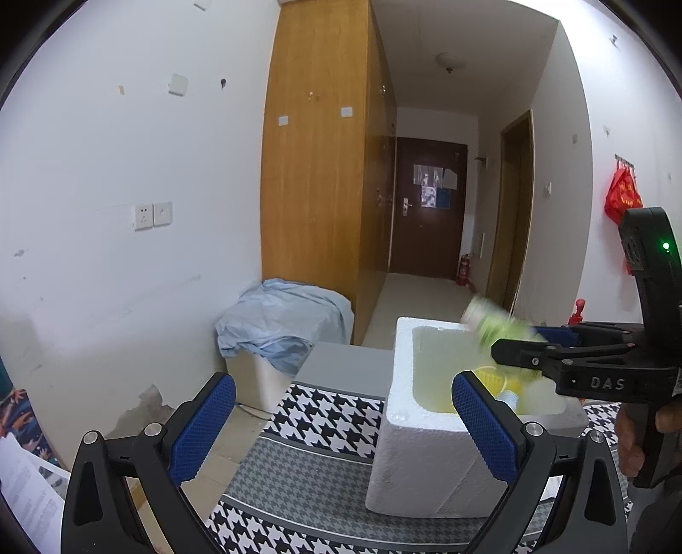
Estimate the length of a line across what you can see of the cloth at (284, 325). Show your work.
True span ≈ 65.1 cm
Edges: (227, 310), (348, 343)
Span in the image = sqrt((348 - 227)^2 + (343 - 310)^2) = 125 px
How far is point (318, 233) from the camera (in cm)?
138.8
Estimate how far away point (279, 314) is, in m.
1.222
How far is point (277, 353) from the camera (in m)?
1.057
